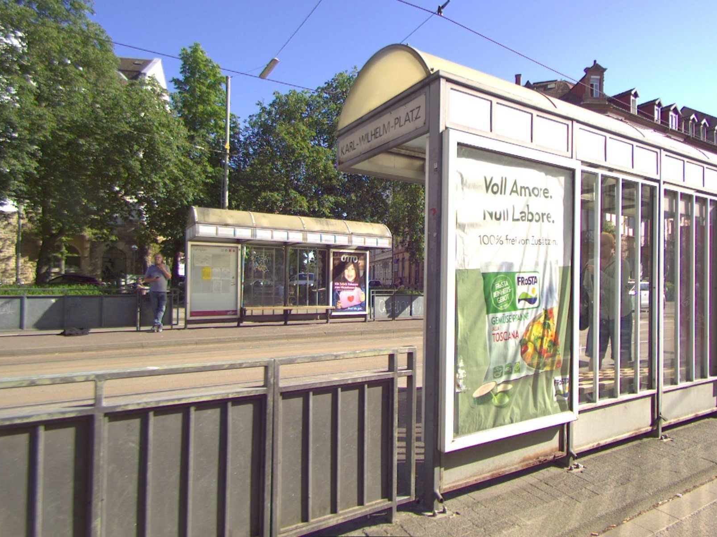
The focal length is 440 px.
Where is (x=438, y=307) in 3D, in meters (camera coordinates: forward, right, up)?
(2.62, 0.48, -0.23)

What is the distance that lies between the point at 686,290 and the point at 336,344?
6740 mm

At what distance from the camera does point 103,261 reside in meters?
42.5

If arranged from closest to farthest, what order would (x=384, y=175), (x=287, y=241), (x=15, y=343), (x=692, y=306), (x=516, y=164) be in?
(x=516, y=164), (x=384, y=175), (x=692, y=306), (x=15, y=343), (x=287, y=241)

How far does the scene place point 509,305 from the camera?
2912mm

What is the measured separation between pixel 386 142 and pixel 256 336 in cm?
777

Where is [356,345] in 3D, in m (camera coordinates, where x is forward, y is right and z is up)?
(9.46, -0.05, -1.60)

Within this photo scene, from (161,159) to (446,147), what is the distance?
16.8 meters

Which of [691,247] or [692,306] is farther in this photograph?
[692,306]

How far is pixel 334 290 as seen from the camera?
1303cm

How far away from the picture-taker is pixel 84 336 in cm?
916

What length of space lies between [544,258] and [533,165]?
637 mm

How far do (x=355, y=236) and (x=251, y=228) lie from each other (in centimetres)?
284

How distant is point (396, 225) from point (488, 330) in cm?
2386

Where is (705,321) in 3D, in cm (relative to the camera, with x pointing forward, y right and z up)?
(474, 382, -56)

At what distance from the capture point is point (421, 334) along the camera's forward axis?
1145 cm

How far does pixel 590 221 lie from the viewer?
335cm

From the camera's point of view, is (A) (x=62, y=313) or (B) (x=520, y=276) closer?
(B) (x=520, y=276)

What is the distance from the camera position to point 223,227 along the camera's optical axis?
33.7 ft

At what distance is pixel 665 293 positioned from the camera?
415 cm

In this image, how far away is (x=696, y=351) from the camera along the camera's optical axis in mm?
4792

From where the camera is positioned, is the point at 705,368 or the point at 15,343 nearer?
the point at 705,368

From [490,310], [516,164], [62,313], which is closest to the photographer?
[490,310]
